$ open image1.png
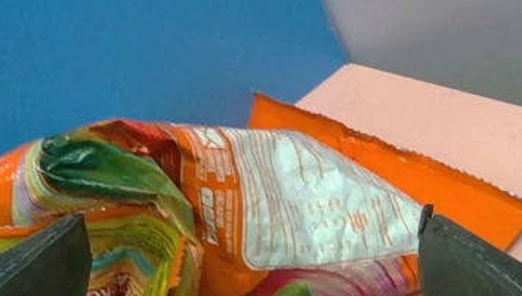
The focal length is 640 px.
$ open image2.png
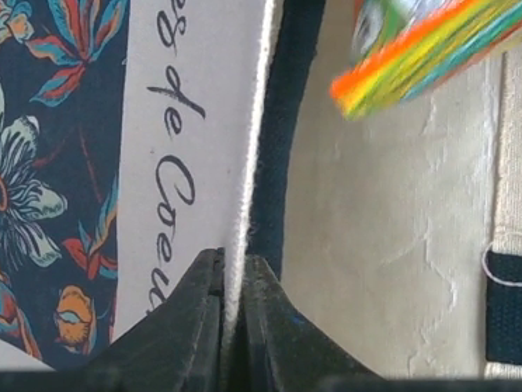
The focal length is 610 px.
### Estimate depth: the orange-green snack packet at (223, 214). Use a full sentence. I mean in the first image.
Measured from the camera, the orange-green snack packet at (223, 214) is 16.7 cm away.

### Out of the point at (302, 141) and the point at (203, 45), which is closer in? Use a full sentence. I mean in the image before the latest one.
When the point at (302, 141) and the point at (203, 45) are compared by distance to the camera, the closer is the point at (302, 141).

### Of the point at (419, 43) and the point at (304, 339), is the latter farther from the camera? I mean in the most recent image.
no

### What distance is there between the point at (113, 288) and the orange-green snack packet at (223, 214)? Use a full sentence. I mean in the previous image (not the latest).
The segment joining the point at (113, 288) and the orange-green snack packet at (223, 214) has a length of 3.9 cm.

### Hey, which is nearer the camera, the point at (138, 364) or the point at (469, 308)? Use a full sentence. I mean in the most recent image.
The point at (138, 364) and the point at (469, 308) differ in depth, and the closer of them is the point at (138, 364).

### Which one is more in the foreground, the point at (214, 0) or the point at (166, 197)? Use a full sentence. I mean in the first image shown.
When the point at (214, 0) and the point at (166, 197) are compared by distance to the camera, the closer is the point at (166, 197).

